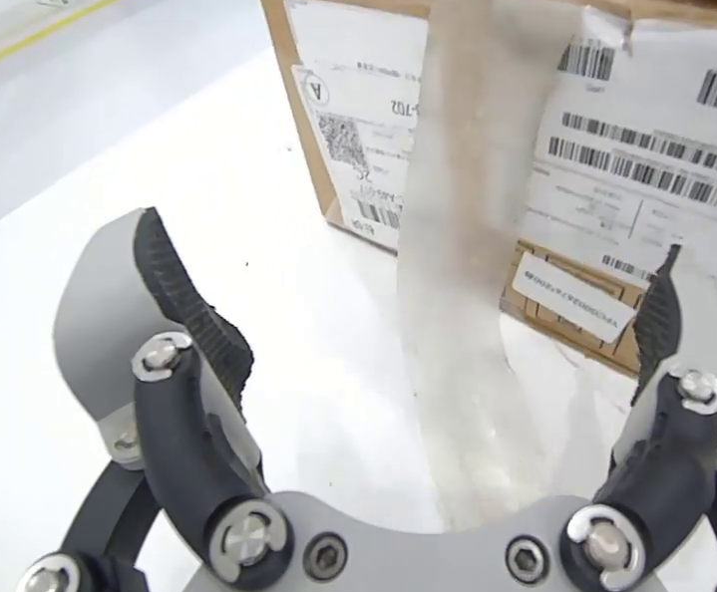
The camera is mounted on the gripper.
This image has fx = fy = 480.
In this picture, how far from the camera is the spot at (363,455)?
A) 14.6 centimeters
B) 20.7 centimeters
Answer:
B) 20.7 centimeters
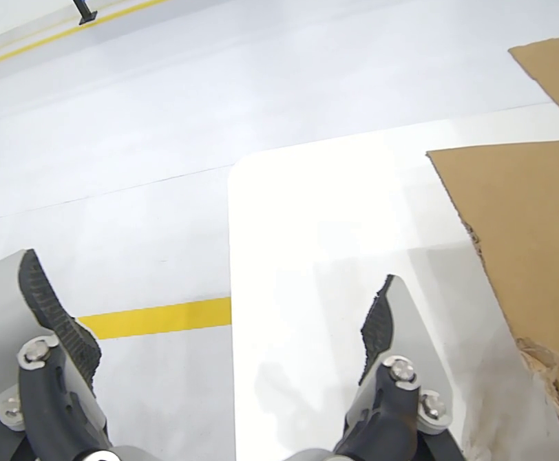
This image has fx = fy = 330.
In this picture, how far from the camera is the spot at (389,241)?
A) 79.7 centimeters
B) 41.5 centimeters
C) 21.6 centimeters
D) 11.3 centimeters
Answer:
B) 41.5 centimeters
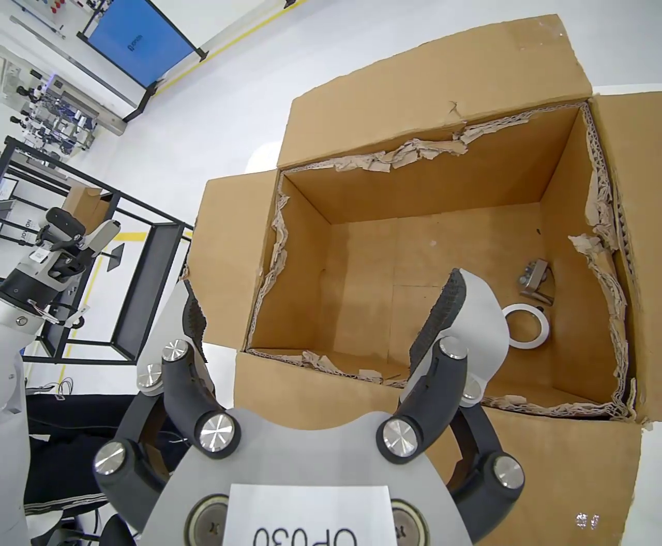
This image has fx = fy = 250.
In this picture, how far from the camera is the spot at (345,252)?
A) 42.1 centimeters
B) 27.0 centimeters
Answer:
A) 42.1 centimeters
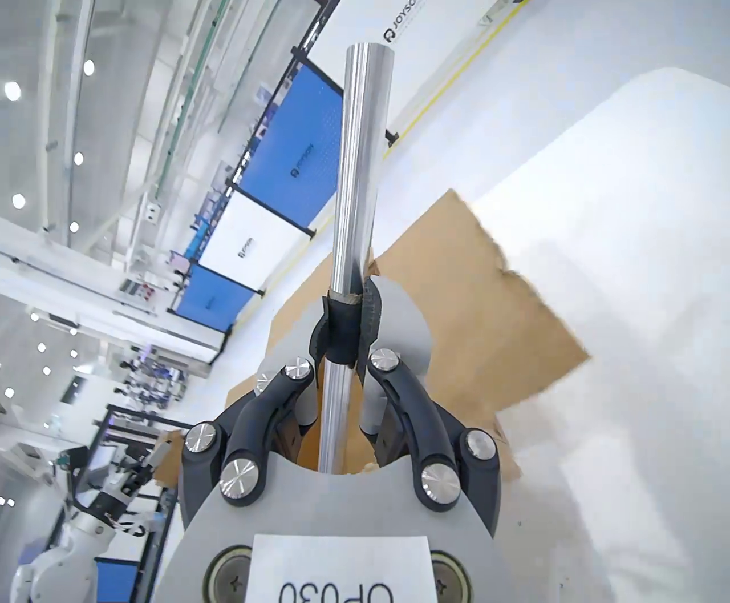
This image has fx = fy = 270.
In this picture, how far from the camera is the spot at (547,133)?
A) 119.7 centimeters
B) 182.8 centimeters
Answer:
A) 119.7 centimeters
